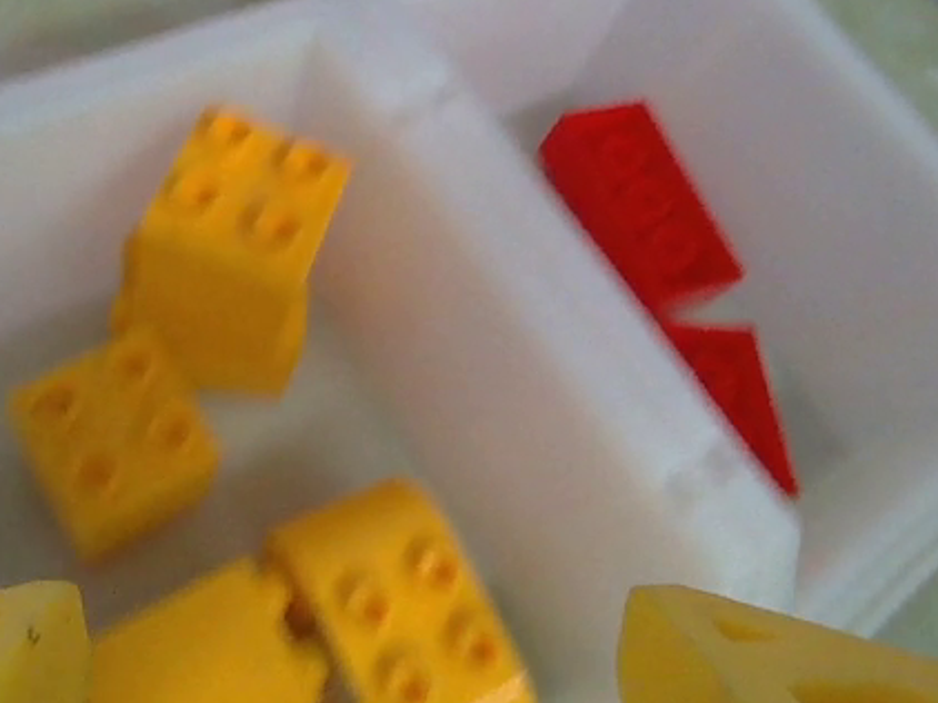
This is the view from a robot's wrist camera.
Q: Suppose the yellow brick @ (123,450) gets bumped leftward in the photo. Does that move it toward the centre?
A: No
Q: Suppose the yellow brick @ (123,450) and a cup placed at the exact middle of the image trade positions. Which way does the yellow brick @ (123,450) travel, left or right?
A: Right
